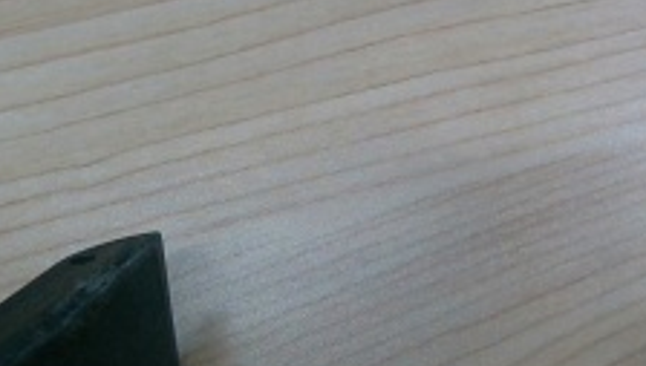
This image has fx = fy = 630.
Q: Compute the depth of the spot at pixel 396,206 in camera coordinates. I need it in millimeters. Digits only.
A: 111
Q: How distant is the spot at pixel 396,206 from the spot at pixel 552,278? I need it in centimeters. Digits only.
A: 3.0
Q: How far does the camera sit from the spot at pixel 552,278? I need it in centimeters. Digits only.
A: 10.0
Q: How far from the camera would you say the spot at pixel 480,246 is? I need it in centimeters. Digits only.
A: 10.5
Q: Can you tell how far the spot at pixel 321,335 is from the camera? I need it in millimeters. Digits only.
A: 101
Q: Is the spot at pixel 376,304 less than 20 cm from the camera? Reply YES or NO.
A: YES
